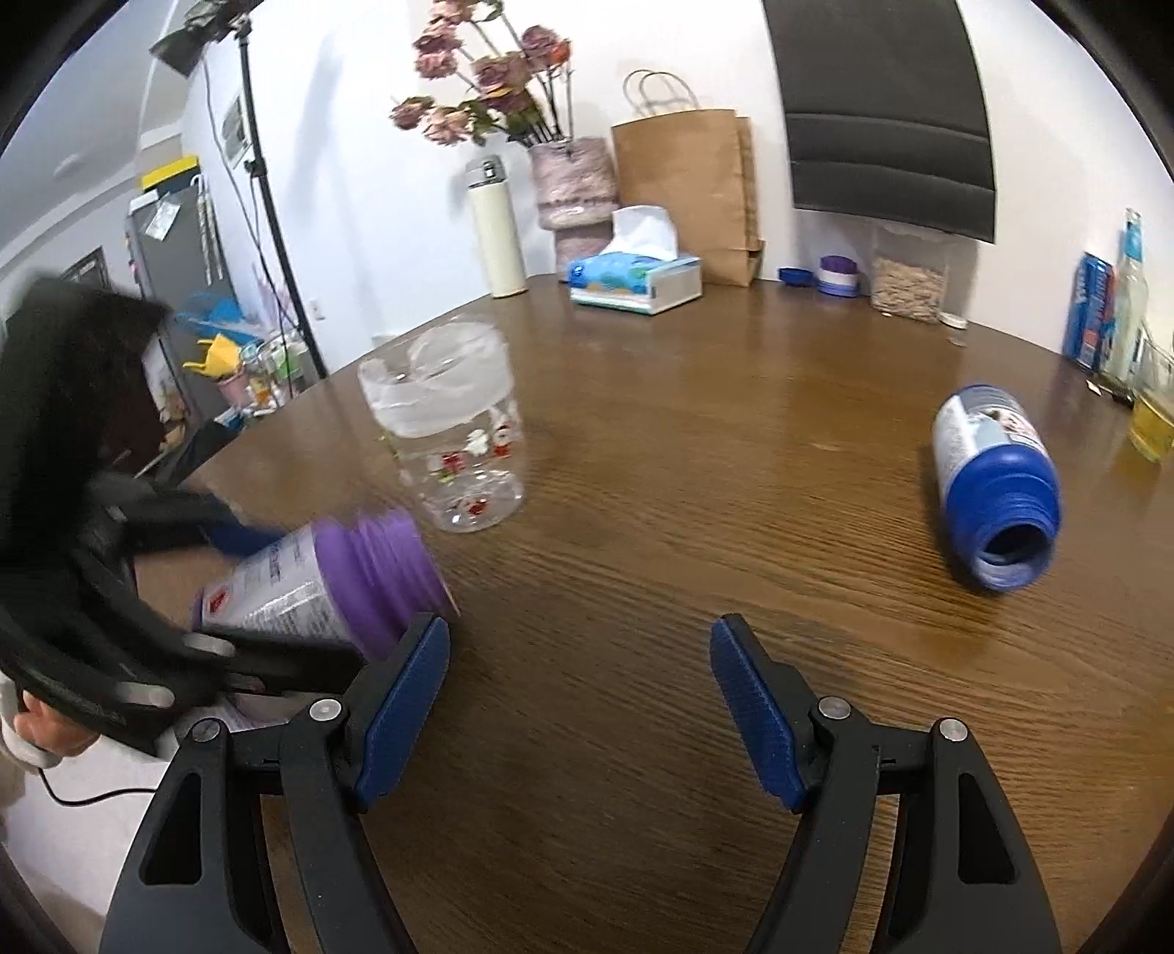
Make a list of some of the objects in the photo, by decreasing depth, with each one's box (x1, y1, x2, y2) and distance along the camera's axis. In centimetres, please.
- white tumbler bottle: [466, 155, 527, 298]; 56.1 cm
- flower vase: [528, 137, 619, 282]; 54.1 cm
- brown paper bag: [613, 109, 763, 286]; 47.9 cm
- purple lid: [820, 255, 858, 274]; 47.3 cm
- tissue box: [567, 252, 702, 315]; 46.3 cm
- clear plastic jar: [871, 223, 952, 322]; 38.4 cm
- clear plastic cup: [359, 315, 526, 533]; 17.4 cm
- purple lid: [314, 511, 455, 660]; 14.0 cm

